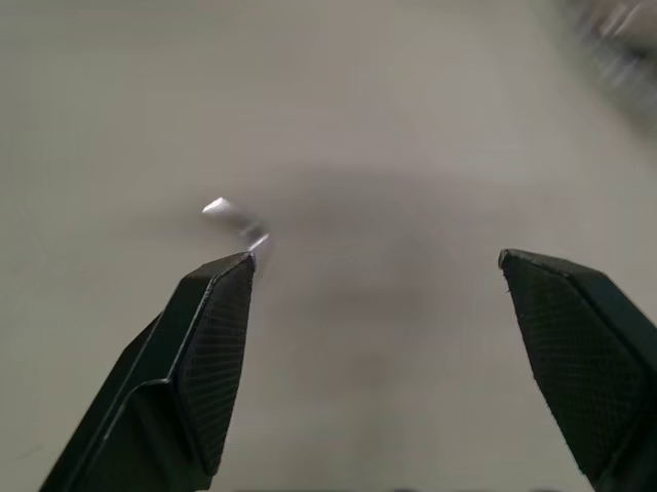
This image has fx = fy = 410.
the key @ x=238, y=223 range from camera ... 15.5 centimetres
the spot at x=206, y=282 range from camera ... 7.3 centimetres
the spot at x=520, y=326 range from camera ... 9.3 centimetres
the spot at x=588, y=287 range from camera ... 7.1 centimetres
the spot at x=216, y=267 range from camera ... 8.4 centimetres
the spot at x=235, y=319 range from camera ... 8.2 centimetres
